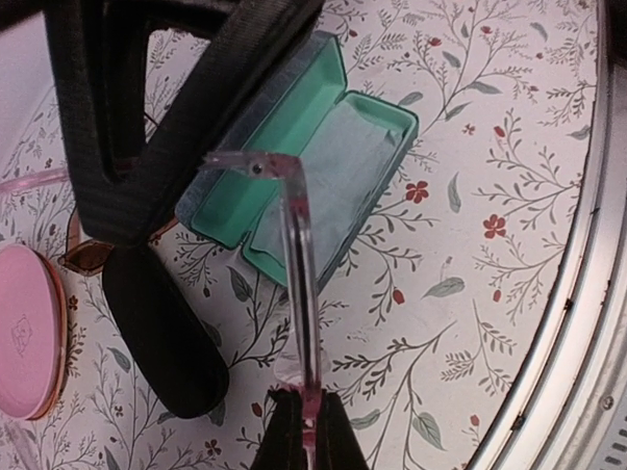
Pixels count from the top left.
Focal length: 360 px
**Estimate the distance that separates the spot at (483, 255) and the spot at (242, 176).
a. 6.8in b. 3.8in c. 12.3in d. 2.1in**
a

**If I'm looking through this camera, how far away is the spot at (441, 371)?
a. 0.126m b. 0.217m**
b

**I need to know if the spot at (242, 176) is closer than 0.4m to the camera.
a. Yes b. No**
a

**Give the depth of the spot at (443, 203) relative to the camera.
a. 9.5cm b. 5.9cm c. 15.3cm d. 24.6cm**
d

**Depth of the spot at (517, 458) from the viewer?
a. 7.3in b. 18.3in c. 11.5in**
a

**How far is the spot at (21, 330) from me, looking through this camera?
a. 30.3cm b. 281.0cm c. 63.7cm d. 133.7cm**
a

